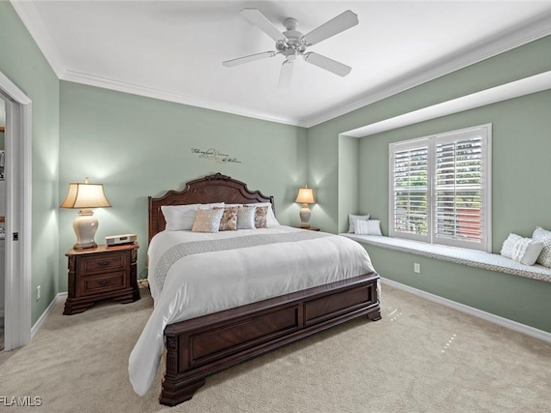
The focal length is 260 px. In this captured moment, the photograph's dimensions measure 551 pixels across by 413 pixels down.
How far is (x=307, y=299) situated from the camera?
2216 mm

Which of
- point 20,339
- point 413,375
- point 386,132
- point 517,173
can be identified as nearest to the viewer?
point 413,375

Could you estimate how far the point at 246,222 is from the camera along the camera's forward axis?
12.3 feet

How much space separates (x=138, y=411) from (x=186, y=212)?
95.2 inches

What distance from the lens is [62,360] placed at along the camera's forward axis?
6.80 feet

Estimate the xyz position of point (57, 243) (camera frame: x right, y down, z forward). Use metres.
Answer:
(-2.64, 0.45, 3.28)

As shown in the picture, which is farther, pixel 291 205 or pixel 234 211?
pixel 291 205

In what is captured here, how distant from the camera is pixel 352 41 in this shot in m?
2.51

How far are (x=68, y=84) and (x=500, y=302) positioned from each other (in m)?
5.45

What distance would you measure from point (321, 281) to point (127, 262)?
2.30m

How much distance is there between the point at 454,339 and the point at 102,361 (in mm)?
2941

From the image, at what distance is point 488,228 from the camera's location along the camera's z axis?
10.1ft

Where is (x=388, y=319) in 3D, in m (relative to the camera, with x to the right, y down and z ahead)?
(1.19, 1.19, 2.69)

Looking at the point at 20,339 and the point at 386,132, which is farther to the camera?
the point at 386,132

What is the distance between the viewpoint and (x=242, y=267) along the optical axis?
2040mm

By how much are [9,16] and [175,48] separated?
1.21 meters

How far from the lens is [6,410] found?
5.25ft

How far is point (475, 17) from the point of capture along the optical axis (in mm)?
2162

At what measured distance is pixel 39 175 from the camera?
2601 millimetres

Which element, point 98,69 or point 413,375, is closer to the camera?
point 413,375

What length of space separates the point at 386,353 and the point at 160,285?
1912 millimetres

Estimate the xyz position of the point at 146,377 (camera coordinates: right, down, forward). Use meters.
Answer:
(-0.78, 1.04, 1.62)

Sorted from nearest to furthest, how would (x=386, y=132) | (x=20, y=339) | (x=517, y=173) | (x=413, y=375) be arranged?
(x=413, y=375), (x=20, y=339), (x=517, y=173), (x=386, y=132)
